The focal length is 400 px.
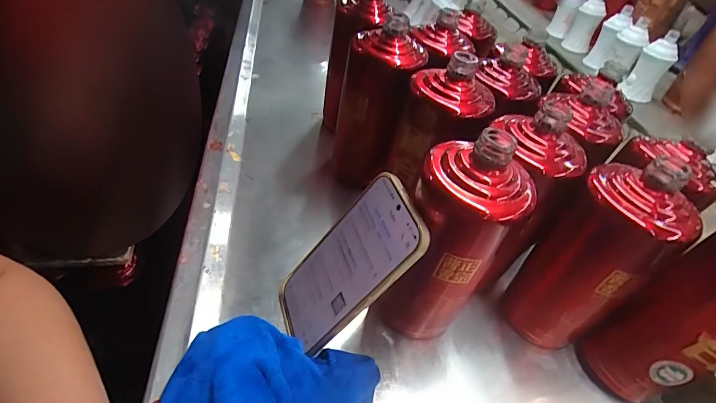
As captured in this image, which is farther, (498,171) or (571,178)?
(571,178)

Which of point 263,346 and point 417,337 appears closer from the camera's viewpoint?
point 263,346

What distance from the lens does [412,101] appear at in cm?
38.6

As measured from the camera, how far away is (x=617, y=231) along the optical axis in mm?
299

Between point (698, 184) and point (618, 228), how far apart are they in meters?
0.11

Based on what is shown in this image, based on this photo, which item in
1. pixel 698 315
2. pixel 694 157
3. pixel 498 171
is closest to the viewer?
pixel 498 171

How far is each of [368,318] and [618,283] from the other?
0.21 meters

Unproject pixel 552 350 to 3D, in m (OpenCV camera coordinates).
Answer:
(0.187, 0.143, 0.382)

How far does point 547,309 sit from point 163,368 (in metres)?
0.32

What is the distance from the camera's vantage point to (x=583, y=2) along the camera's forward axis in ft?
2.50

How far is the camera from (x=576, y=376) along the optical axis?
36.8 centimetres

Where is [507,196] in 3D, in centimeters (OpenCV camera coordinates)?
(9.9, -0.3, 26.4)

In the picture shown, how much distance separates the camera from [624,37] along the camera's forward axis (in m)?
0.68

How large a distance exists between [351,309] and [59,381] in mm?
184

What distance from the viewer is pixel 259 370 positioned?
286mm

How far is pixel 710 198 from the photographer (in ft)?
1.09

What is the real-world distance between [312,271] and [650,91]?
2.248 feet

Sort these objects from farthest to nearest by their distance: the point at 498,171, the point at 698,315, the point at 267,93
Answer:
the point at 267,93
the point at 698,315
the point at 498,171

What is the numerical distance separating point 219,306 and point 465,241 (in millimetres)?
226

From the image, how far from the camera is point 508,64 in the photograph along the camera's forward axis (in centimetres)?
39.9

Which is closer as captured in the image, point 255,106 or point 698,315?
point 698,315

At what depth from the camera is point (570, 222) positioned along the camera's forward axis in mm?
324

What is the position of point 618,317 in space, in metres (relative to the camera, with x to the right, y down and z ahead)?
(0.225, 0.101, 0.345)
